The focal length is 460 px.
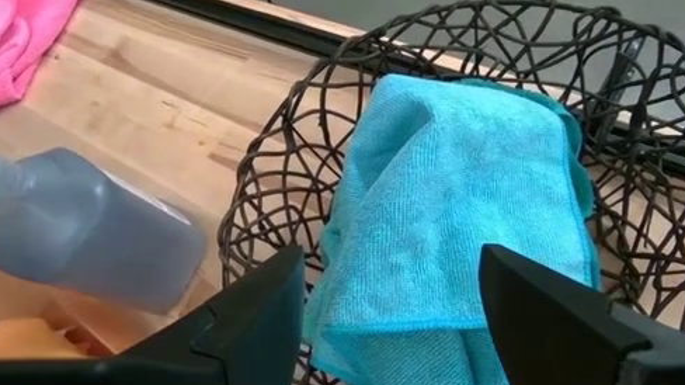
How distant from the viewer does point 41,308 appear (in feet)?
1.314

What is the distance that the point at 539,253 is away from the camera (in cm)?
24.3

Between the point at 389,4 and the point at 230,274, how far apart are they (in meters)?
1.557

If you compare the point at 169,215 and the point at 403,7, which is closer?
the point at 169,215

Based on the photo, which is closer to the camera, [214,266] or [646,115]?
[646,115]

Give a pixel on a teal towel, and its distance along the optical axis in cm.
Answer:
(461,200), 24.8 cm

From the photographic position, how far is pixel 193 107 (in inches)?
18.90

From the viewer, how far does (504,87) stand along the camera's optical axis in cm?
30.9

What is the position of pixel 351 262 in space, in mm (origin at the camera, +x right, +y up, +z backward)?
(5, -36, -239)

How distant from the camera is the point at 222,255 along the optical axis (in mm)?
279

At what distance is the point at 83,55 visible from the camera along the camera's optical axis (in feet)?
1.845

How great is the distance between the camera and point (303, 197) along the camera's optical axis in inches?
14.39

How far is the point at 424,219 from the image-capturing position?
0.240 meters

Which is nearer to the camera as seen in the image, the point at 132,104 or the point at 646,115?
the point at 646,115

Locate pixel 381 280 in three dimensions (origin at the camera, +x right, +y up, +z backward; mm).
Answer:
(20, -45, -234)

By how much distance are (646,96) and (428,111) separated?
0.147m

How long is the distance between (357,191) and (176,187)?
0.798ft

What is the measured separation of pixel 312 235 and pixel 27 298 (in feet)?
0.858
